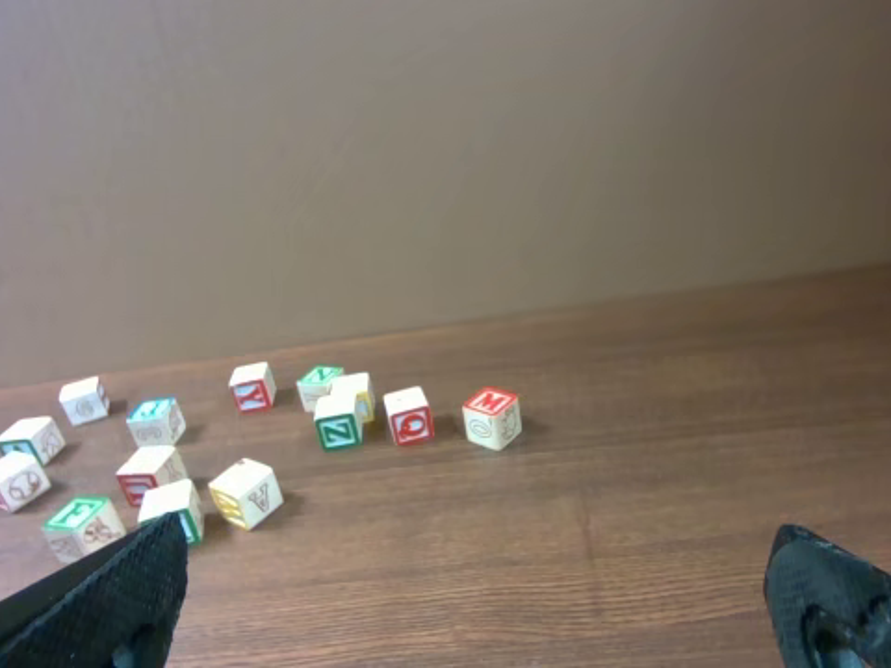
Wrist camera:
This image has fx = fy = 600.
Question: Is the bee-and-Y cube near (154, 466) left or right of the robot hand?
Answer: left

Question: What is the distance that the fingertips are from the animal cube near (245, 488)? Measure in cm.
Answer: 32.9 centimeters

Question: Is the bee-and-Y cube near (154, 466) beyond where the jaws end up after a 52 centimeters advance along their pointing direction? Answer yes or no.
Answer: no

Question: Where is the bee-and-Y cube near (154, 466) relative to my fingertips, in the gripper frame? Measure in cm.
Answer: left by 22.5 centimeters / down by 18.6 centimeters / forward by 26.6 centimeters

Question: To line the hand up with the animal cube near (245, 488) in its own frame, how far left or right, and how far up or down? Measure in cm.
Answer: left by 14.9 centimeters / down by 17.8 centimeters

